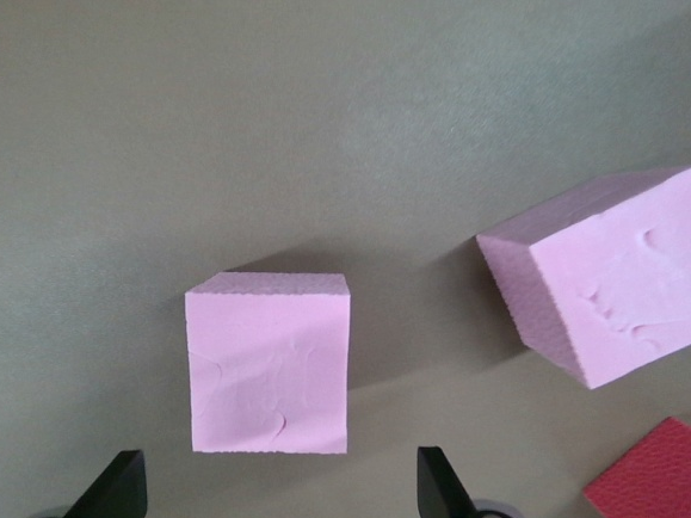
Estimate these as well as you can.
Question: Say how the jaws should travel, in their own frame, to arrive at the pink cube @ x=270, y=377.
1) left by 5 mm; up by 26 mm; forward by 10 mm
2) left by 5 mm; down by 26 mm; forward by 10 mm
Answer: 1

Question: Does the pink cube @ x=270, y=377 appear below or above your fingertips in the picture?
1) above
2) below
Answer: 1

